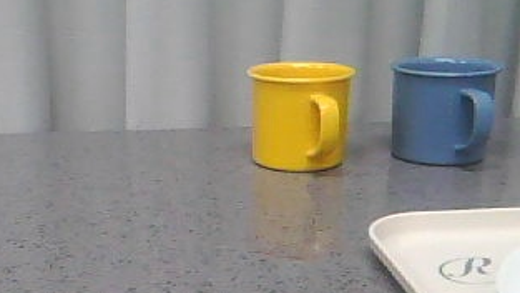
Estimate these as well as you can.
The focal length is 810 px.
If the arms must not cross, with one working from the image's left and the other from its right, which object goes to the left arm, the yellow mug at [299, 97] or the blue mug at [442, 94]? the yellow mug
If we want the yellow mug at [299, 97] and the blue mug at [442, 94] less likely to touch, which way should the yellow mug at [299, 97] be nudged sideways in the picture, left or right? left
